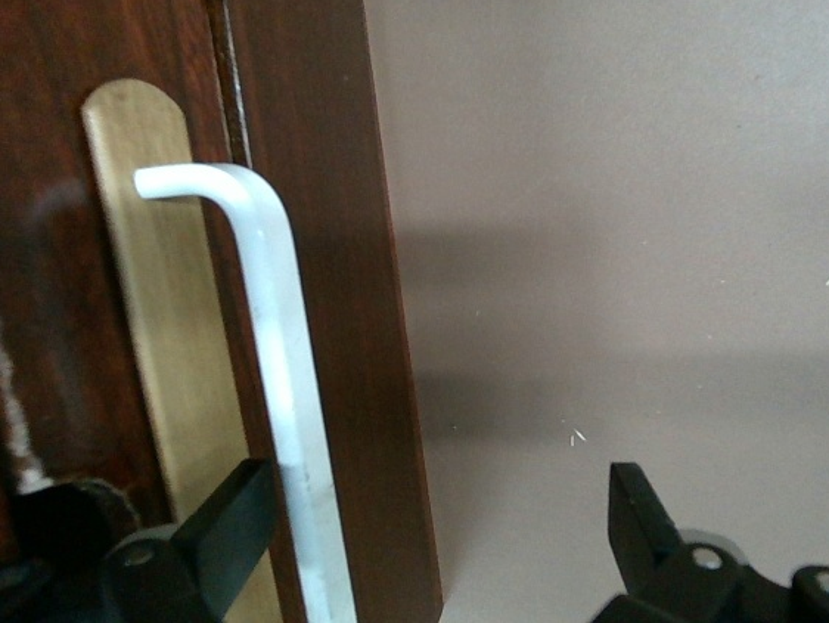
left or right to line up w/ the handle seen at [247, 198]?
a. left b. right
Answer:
a.
